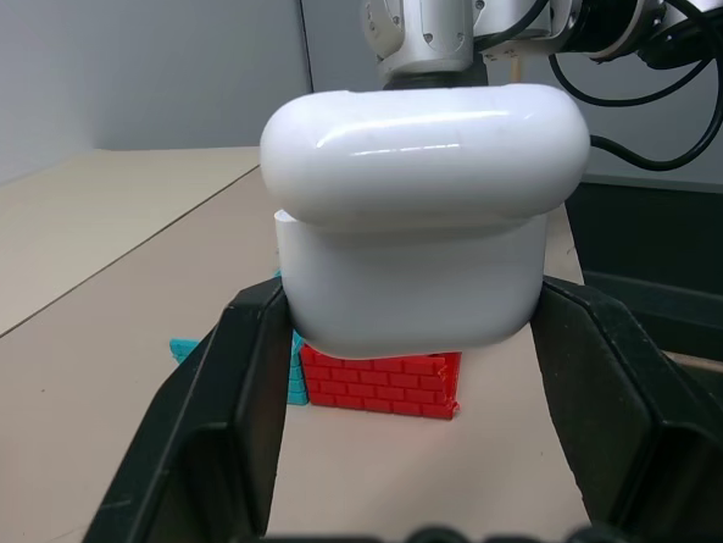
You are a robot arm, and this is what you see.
**Depth of the surface at (598, 402) from the viewer?**
2.7 inches

**Depth of the surface at (638, 430) from the viewer?**
2.4 inches

**Depth of the surface at (689, 16) from the viewer?**
10.8 inches

**Depth of the surface at (299, 247) from the viewer?**
3.2 inches

**Depth of the surface at (437, 29) from the viewer?**
10.0 inches

**Depth of the surface at (546, 137) from the viewer?**
2.6 inches

**Give me the range from the camera to the surface at (521, 282).**
3.3 inches

